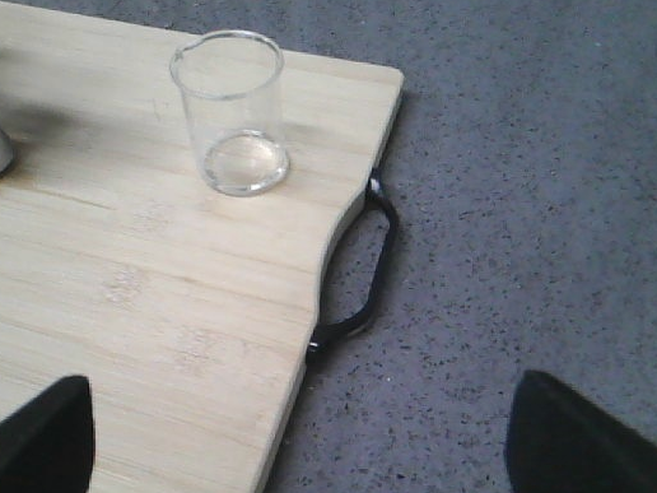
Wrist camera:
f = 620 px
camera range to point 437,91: 38 centimetres
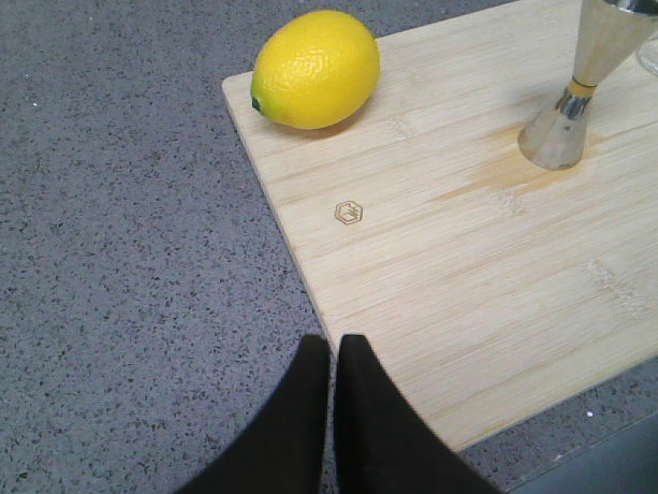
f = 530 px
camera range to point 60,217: 33 centimetres
